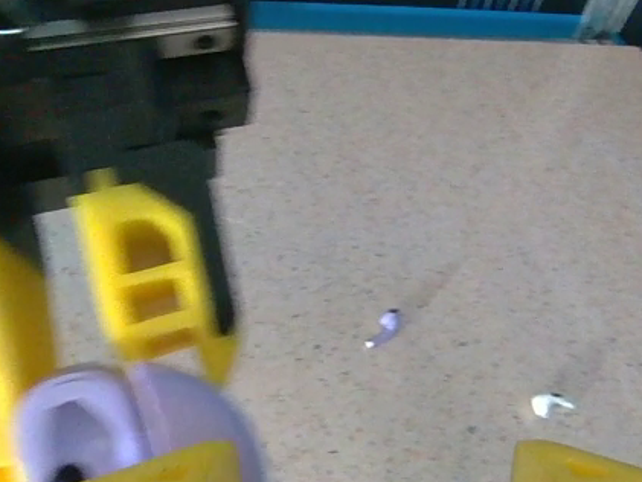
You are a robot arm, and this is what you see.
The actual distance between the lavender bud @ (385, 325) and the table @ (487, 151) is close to 9 inches.
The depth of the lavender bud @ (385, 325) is 16 inches.
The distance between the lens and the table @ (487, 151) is 22 inches.
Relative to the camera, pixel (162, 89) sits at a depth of 5 inches.
